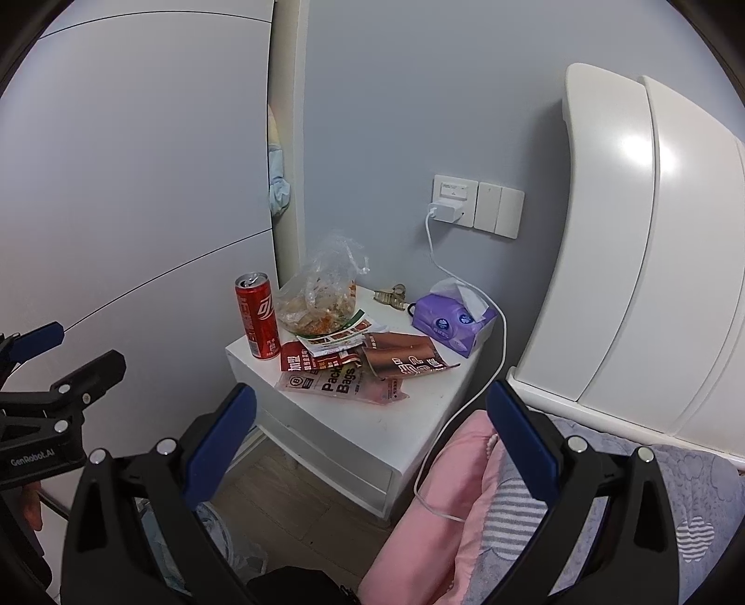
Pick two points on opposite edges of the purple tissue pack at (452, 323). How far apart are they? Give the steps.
Real span ≈ 8.6 cm
Edge pixels: (447, 345), (458, 300)
Apparent span = √((458 - 447)² + (345 - 300)²) = 46 px
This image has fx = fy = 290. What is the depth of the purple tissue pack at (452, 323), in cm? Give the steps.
Distance = focal length · real span / apparent span = 290 · 8.6 / 46 = 54.2 cm
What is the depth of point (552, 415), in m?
0.344
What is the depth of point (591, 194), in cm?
24.5
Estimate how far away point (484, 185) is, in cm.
44.5
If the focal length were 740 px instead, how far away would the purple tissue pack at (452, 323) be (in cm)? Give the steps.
Distance = focal length · real span / apparent span = 740 · 8.6 / 46 = 138.3 cm
